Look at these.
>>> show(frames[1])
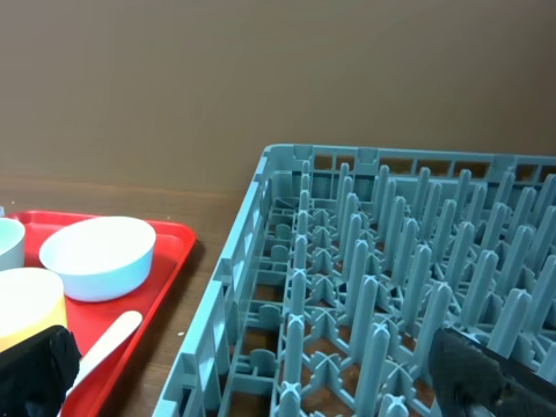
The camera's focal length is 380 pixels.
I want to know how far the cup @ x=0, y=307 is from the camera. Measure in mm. around 242mm
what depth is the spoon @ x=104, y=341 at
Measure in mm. around 320mm
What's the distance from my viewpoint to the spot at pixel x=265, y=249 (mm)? around 473mm
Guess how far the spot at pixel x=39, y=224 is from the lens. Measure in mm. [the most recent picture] around 517mm
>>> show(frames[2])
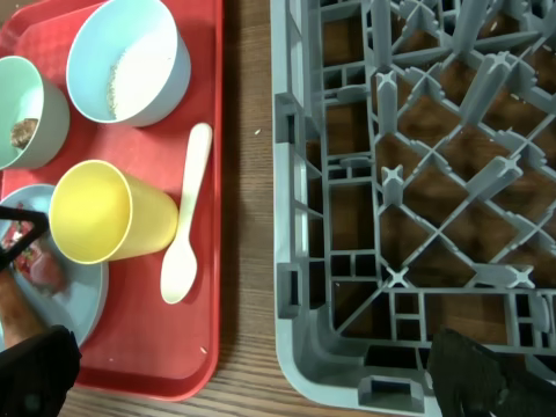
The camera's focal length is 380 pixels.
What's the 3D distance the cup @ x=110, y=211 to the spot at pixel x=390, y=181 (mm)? around 229mm
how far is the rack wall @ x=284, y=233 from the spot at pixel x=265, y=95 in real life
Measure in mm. around 168mm
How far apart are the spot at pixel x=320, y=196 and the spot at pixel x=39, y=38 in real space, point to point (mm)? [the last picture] around 385mm
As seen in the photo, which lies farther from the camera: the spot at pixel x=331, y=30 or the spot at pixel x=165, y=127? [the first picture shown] the spot at pixel x=165, y=127
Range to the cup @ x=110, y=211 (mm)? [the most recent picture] around 309mm
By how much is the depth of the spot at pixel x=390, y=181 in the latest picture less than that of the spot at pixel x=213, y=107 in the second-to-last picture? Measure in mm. 393mm
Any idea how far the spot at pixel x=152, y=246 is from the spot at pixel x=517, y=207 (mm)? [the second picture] around 264mm
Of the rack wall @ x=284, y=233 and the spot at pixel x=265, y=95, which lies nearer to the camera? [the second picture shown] the rack wall @ x=284, y=233
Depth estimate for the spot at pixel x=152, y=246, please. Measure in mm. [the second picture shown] around 294mm
